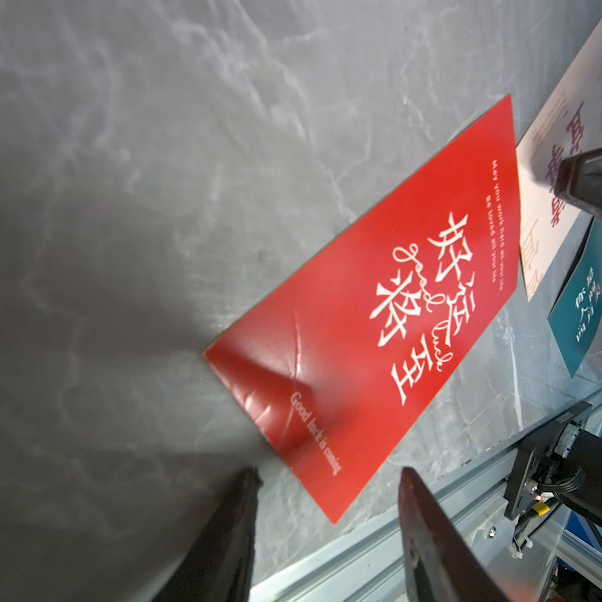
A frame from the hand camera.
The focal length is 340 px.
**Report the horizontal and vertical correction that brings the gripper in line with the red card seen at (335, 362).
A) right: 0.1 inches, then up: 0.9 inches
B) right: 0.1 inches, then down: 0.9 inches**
A

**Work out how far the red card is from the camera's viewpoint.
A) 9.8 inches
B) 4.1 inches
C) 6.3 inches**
B

